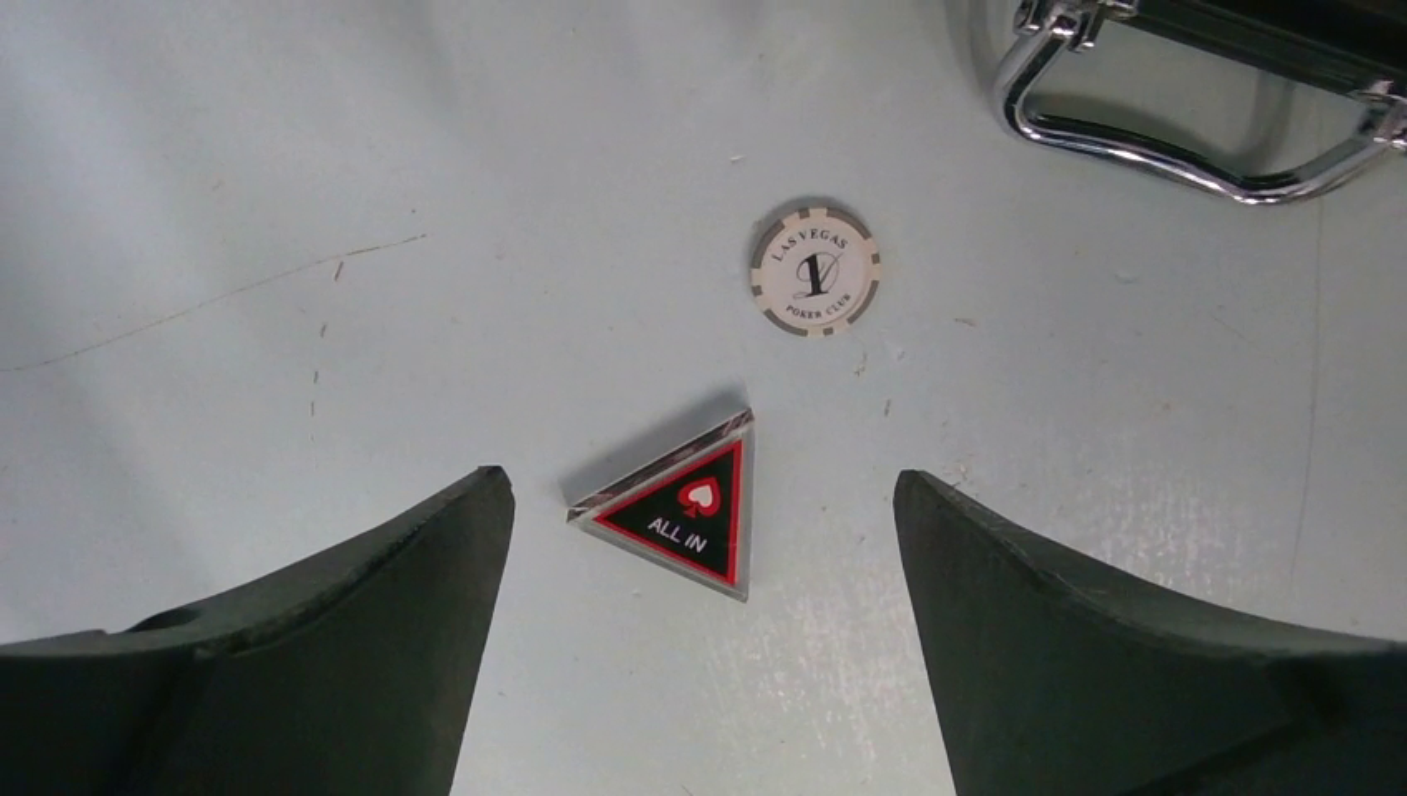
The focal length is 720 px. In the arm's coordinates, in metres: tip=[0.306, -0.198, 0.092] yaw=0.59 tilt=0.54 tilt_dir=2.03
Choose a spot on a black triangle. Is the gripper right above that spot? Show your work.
Black triangle: at (686, 529)
Going straight down, the gripper lands at: (678, 366)
Gap right in the image ≈ 0.002 m
Gap up in the image ≈ -0.057 m
Image right, in the arm's axes = (cos(yaw), sin(yaw)) = (cos(0.59), sin(0.59)) = (0.831, 0.556)
Image up, in the arm's axes = (-sin(yaw), cos(yaw)) = (-0.556, 0.831)
Move = gap right · image right + gap up · image up = 0.002 · (0.831, 0.556) + (-0.057) · (-0.556, 0.831) = (0.033, -0.046) m
Target = tip + move = (0.306, -0.198) + (0.033, -0.046) = (0.339, -0.244) m
Distance to move = √(0.033² + (-0.046)²) = 0.057 m
Lined up (within 0.02 m)? 0.057 ≥ 0.02, so no
